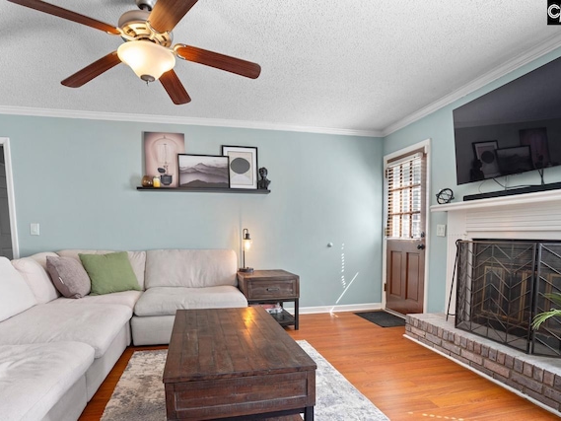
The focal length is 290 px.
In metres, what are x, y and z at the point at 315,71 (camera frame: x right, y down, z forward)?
(0.29, -1.16, 2.42)

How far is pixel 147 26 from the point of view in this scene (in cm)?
150

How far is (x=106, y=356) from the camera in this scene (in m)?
2.08

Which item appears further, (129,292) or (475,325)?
(129,292)

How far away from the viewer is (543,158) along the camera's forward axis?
2029mm

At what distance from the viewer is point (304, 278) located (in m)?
3.84

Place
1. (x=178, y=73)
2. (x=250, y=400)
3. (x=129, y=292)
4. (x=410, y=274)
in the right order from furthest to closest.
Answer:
(x=410, y=274)
(x=129, y=292)
(x=178, y=73)
(x=250, y=400)

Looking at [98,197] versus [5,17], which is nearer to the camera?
[5,17]

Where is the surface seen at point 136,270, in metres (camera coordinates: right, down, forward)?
(-1.59, 0.66, 3.21)

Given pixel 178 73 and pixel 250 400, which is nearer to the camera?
pixel 250 400

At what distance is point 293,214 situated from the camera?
383 centimetres

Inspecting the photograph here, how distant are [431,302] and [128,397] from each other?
2901 mm

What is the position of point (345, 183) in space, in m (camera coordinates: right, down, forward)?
(0.89, -0.37, 3.99)

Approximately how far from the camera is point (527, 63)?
2240 mm

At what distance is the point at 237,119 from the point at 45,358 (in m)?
2.93

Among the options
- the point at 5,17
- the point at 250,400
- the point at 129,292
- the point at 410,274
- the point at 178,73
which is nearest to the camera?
the point at 250,400

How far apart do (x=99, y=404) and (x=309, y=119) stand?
10.8 feet

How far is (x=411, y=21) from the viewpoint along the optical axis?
71.8 inches

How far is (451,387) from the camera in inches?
80.2

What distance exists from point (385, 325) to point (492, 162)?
6.60ft

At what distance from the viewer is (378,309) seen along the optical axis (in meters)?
4.00

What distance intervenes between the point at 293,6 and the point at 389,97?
1648mm

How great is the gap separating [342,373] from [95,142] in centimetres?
349
